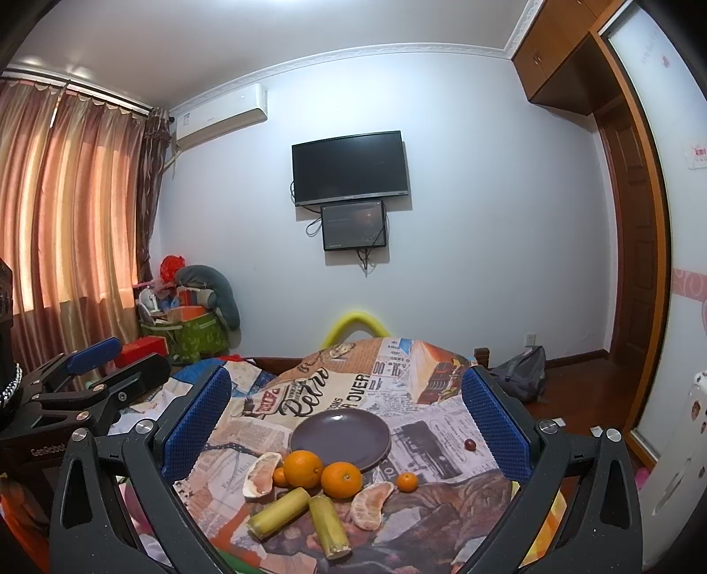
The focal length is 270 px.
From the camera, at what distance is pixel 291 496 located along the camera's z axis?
31.3 cm

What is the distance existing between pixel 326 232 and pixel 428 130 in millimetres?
980

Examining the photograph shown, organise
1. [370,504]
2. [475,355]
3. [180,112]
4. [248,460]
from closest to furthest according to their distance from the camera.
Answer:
[370,504], [248,460], [475,355], [180,112]

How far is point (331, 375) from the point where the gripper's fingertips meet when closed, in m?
0.73

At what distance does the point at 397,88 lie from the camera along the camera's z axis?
1504 millimetres

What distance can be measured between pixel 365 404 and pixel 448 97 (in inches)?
76.70

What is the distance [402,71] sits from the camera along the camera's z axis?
1.47 metres

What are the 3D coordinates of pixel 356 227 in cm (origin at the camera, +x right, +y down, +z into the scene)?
(6.8, -40.0, 163.6)

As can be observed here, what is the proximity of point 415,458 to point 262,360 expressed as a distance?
101.9 centimetres

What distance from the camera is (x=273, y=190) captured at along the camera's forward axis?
1772 mm

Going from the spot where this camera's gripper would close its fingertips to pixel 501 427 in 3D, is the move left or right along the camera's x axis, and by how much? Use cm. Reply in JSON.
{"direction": "right", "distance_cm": 5.3}

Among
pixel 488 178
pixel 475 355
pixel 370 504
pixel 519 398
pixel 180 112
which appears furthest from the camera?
pixel 180 112

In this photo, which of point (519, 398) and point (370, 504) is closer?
point (370, 504)

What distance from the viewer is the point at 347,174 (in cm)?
159.5

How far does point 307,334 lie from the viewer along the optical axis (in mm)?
1877

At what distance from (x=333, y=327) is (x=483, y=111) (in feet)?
6.13

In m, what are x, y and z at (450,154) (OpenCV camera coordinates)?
(0.688, -0.907, 1.531)

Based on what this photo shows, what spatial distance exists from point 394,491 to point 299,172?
1741 mm

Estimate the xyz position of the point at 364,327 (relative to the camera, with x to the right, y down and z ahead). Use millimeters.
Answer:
(128, 226, 1784)

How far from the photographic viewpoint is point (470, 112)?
4.745 ft

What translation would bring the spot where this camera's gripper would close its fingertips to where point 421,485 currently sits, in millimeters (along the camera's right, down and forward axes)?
(121, 269, 214)

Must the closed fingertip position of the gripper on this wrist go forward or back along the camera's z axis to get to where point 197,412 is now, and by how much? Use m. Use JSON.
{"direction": "back", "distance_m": 0.047}

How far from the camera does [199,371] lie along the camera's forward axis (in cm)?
111.0

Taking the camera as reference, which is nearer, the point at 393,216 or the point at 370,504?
the point at 370,504

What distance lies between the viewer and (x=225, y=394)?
0.335 feet

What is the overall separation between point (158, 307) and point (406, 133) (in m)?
2.14

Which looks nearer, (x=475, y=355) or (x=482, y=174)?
(x=475, y=355)
